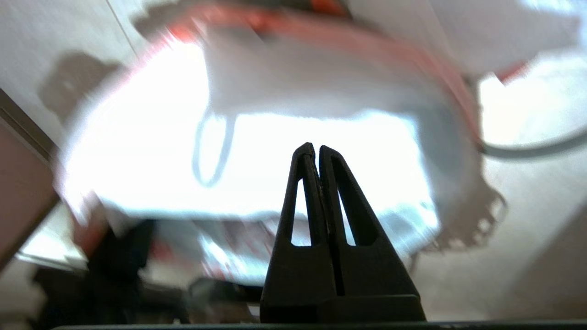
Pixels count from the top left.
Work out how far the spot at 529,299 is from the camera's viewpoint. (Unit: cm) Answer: 91.7
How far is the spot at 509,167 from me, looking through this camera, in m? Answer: 0.551
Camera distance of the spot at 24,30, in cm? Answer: 46.8
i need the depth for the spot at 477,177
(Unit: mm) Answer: 578
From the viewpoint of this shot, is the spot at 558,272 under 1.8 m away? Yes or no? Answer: Yes
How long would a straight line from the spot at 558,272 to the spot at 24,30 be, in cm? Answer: 128.3
